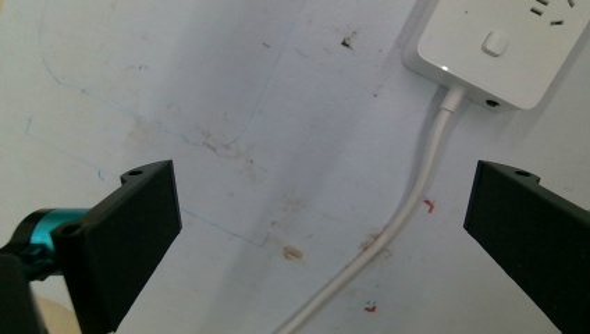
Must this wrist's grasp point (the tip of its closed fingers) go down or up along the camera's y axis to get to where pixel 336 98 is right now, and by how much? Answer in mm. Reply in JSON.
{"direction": "up", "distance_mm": 57}

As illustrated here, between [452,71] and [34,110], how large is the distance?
0.311m

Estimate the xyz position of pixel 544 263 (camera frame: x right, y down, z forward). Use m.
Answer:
(0.061, 0.024, 0.073)

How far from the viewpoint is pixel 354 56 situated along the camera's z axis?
21.9 cm

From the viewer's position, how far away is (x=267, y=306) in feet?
0.801

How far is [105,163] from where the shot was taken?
239 mm

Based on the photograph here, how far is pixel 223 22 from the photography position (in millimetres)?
222

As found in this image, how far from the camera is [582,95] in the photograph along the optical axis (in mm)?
214

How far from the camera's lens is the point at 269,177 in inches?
9.16

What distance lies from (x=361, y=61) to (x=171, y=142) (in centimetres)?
15.6

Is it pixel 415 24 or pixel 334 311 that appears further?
pixel 334 311

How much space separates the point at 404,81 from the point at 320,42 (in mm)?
67

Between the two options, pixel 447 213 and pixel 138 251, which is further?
pixel 447 213

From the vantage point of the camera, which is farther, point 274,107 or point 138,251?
point 274,107

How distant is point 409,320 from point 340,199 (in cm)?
11.4

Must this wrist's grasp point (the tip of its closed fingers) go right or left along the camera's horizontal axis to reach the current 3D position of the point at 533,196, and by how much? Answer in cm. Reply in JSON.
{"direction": "right", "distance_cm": 5.0}

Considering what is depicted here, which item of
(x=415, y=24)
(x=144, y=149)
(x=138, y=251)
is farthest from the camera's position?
(x=144, y=149)

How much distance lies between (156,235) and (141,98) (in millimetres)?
182

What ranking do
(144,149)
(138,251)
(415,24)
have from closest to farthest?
(138,251) → (415,24) → (144,149)

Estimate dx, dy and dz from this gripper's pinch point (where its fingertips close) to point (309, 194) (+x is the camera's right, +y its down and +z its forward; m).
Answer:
(0.002, 0.015, 0.120)

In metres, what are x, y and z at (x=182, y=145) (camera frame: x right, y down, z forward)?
(-0.086, -0.016, 0.234)

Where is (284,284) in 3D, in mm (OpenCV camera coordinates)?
(-7, 95, 241)

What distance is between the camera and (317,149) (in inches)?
8.99

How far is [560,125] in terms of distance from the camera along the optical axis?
21.7cm

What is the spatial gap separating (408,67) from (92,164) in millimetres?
255

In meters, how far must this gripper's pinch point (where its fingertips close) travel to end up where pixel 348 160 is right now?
0.120

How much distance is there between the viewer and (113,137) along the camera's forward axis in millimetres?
236
